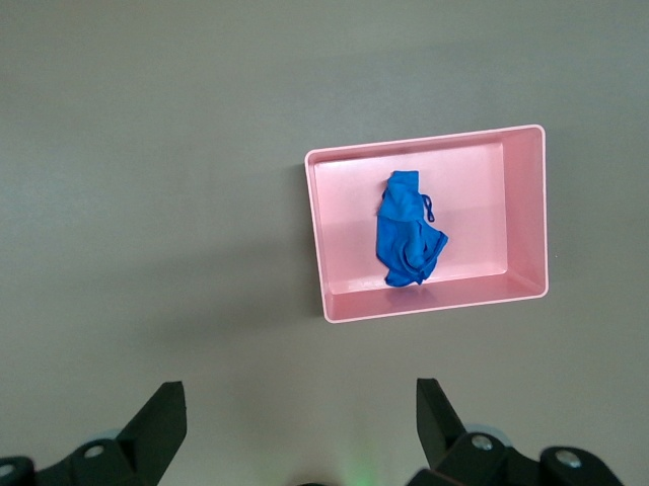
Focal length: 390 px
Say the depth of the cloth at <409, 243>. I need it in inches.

Roughly 23.2 in.

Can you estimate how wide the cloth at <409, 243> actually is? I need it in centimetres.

Roughly 9.3 cm.

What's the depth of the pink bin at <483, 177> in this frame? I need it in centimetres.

Roughly 62.3 cm.

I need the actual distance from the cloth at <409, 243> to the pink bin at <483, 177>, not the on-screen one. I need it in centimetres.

Roughly 16.8 cm.

